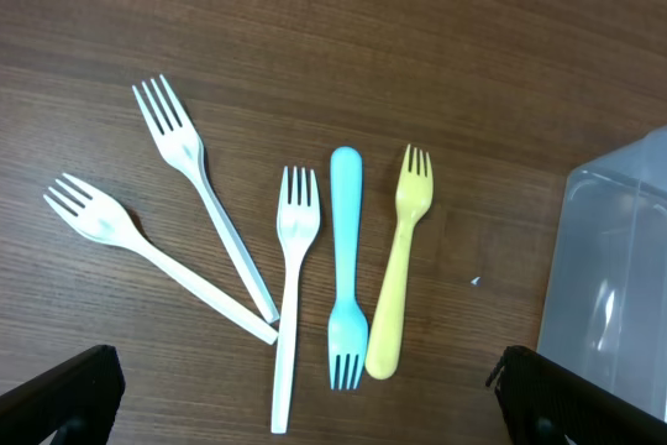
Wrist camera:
Query: Is my hand over to the left of the yellow plastic fork located at <415, 184>? Answer in JSON.
Result: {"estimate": true}
Query: Should the robot shift its gripper right or left to close the space between the gripper and the blue fork located at <346, 319>? Answer in JSON.
Result: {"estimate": "right"}
Query: Should the yellow plastic fork located at <415, 184> go down or up in the frame in order to reach the blue fork located at <346, 319>? Answer in JSON.
Result: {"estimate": "down"}
